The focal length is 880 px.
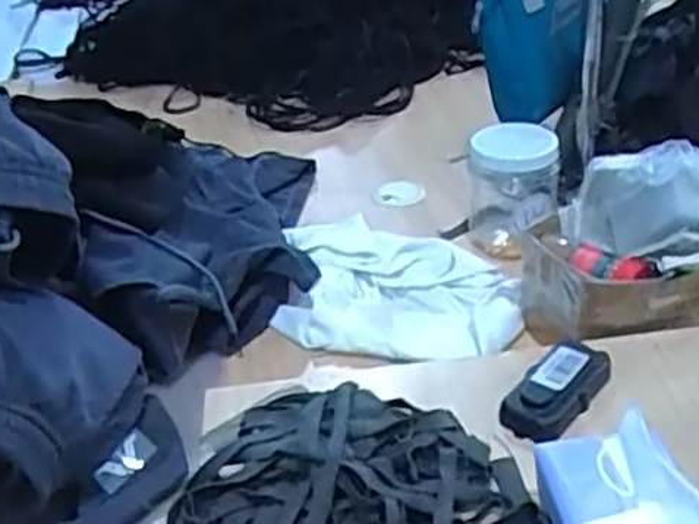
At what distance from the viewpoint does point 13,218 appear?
630 mm

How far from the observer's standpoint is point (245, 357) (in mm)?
842

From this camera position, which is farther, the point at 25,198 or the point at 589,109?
the point at 589,109

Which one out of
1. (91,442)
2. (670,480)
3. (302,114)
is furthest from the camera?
(302,114)

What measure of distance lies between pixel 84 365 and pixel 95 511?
0.112m

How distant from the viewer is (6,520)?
67.6cm

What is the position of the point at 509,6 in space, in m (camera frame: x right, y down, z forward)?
(0.178, -0.284, 0.968)

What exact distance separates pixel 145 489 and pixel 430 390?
9.39 inches

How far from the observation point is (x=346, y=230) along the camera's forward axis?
990mm

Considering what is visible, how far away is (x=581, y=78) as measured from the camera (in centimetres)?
102.3

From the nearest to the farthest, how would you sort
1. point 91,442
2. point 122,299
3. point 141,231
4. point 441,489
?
point 441,489 < point 91,442 < point 122,299 < point 141,231

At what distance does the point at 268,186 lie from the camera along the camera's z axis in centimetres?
109.9

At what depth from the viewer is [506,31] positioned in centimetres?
99.0

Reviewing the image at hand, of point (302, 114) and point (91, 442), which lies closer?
point (91, 442)

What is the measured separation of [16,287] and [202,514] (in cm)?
22.4

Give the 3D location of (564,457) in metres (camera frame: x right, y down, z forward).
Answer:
(0.142, 0.129, 0.572)

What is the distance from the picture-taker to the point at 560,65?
40.45 inches

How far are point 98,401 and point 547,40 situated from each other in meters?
0.655

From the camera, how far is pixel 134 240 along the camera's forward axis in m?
0.817

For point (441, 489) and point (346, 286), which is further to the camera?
point (346, 286)

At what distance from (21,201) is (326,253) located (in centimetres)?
36.1

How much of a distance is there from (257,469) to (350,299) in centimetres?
29.9

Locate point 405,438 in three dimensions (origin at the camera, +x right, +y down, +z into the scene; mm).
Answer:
(39, 122, 605)
